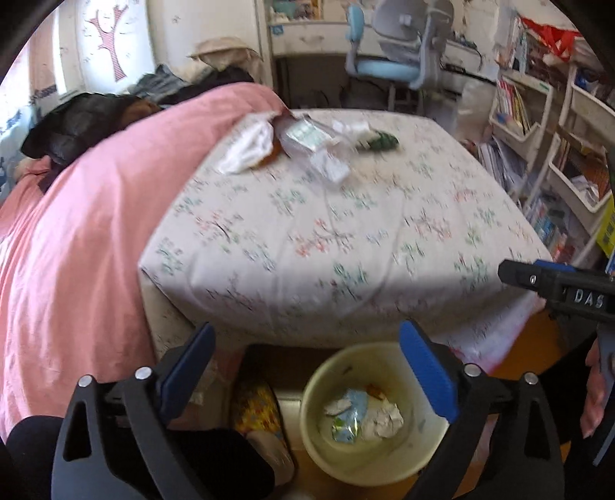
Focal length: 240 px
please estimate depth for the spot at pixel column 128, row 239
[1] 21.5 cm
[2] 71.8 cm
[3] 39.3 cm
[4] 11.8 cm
[1] 21.5 cm
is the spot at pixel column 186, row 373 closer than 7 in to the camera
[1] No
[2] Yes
[2] Yes
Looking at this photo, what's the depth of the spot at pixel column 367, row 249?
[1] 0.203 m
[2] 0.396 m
[1] 0.203 m
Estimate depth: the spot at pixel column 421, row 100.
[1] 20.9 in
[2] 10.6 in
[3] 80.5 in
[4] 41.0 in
[4] 41.0 in
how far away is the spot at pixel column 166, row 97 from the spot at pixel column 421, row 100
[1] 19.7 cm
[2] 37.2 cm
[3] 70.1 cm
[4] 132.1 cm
[4] 132.1 cm
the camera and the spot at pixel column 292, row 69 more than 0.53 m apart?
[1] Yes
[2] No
[1] Yes
